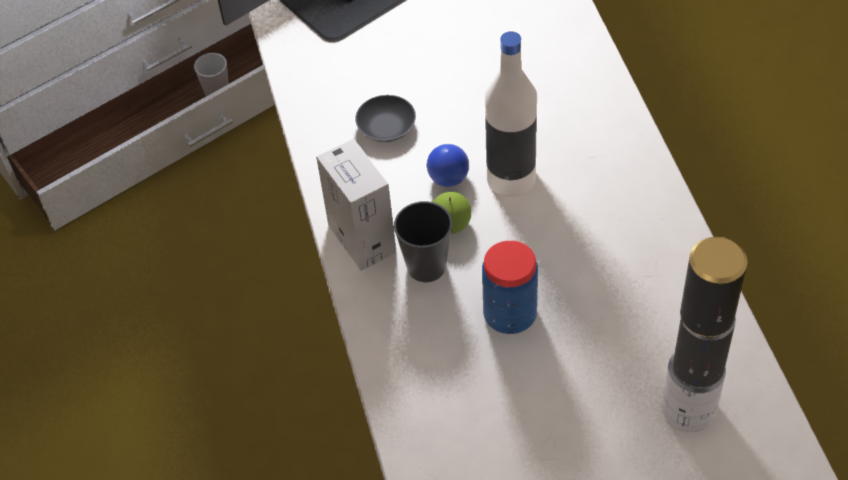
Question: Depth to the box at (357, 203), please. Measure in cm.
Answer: 193 centimeters

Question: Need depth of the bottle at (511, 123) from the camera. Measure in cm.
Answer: 199 centimeters

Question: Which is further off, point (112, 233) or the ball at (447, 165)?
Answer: point (112, 233)

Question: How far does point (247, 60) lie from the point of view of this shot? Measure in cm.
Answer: 323 centimeters

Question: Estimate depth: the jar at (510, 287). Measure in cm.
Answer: 188 centimeters

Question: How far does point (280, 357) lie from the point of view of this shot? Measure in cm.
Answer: 275 centimeters

